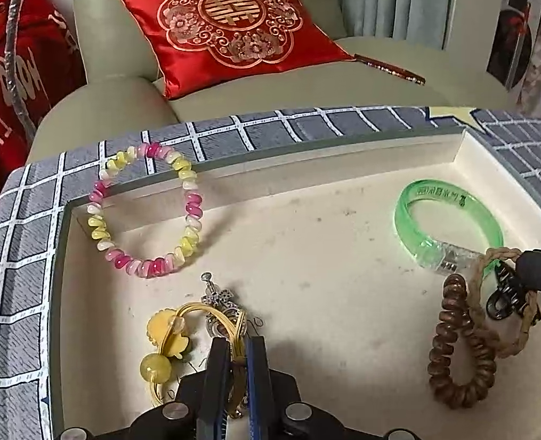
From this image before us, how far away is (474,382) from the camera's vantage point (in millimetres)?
111

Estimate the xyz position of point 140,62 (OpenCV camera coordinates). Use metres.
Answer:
(-0.307, -0.399, 0.702)

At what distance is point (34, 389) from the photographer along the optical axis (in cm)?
11.7

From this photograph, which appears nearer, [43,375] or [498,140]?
[43,375]

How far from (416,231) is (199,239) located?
0.121 m

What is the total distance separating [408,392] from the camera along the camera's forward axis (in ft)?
0.399

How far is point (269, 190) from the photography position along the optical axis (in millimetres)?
204

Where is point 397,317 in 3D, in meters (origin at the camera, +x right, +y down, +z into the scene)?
(0.064, 0.046, 0.149)

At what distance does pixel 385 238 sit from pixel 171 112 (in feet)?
1.547

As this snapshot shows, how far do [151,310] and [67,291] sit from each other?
0.140 ft

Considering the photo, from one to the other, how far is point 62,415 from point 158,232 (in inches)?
4.56

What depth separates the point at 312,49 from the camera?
653 mm

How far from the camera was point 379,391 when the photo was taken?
0.402ft

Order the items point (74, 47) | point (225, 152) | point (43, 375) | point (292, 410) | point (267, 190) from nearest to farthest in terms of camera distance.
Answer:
1. point (292, 410)
2. point (43, 375)
3. point (267, 190)
4. point (225, 152)
5. point (74, 47)

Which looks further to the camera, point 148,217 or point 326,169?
point 326,169

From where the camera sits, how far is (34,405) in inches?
4.37

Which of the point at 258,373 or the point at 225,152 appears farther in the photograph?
the point at 225,152

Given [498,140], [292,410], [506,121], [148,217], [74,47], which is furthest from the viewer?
[74,47]

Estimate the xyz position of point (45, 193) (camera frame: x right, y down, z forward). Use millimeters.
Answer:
(-179, -27, 220)

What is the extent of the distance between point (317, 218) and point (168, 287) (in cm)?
9.3

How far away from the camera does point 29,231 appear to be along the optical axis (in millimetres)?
193

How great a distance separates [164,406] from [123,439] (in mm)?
15

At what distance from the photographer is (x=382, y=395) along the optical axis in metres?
0.121
